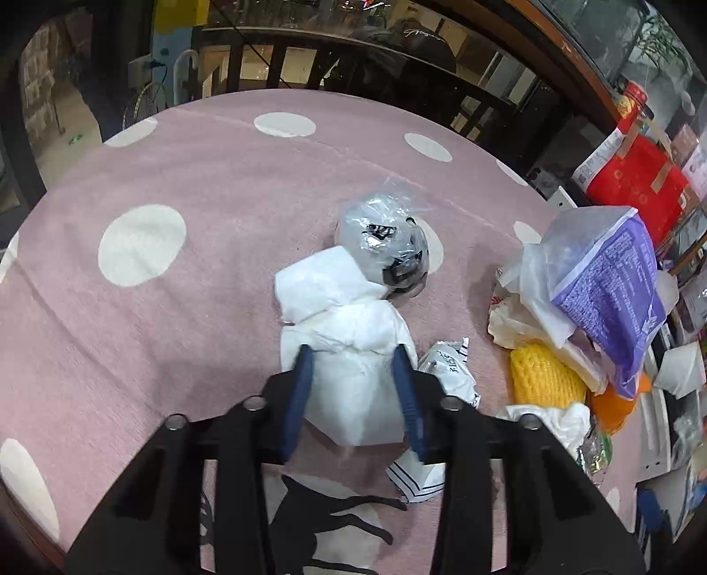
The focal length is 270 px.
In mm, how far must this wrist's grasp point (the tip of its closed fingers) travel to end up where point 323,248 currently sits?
75

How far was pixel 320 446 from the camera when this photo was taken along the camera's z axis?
109 millimetres

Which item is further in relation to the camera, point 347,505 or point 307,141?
point 307,141

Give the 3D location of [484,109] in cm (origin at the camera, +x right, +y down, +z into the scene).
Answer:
(55.4, -75.6, 88.5)

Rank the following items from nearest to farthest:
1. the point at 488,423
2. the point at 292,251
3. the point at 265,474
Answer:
the point at 488,423 < the point at 265,474 < the point at 292,251

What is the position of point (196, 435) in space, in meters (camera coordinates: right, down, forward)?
(-0.048, 0.046, 0.063)

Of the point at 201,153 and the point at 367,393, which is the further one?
the point at 201,153

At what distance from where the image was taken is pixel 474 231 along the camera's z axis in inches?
9.37

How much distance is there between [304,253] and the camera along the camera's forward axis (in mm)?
165

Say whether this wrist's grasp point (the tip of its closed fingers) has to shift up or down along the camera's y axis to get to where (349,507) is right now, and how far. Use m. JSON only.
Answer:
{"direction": "down", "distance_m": 0.067}

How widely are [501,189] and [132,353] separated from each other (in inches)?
16.68

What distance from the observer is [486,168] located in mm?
350

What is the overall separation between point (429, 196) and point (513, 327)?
150 mm

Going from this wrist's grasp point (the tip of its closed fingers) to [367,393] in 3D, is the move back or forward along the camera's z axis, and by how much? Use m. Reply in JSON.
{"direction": "back", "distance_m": 0.022}

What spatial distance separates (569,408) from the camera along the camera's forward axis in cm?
10.0

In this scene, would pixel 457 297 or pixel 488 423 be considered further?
pixel 457 297

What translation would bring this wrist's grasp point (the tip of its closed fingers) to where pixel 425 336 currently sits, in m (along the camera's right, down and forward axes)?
(0.043, -0.005, 0.028)

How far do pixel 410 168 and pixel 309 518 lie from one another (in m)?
0.30

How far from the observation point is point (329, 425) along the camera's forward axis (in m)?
0.11

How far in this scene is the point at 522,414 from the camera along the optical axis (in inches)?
3.98

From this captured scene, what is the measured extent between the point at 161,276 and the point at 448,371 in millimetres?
160

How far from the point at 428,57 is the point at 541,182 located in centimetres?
81.8

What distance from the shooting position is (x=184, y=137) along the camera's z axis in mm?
199

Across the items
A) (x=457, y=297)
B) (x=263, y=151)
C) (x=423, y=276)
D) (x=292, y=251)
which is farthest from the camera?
(x=263, y=151)

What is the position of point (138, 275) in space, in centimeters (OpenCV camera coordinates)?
(-12.6, -0.6, 12.2)

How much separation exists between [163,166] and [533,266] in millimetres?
285

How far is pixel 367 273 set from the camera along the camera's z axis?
0.12 meters
